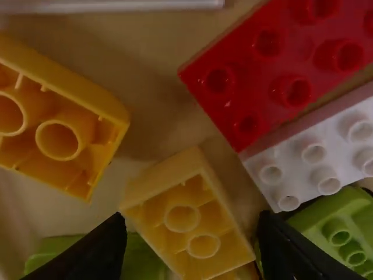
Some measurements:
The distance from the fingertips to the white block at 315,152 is 2 inches.
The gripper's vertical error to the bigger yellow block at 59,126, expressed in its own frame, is 2 inches up.
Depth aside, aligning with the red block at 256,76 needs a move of 1 inch to the right and 2 inches up.
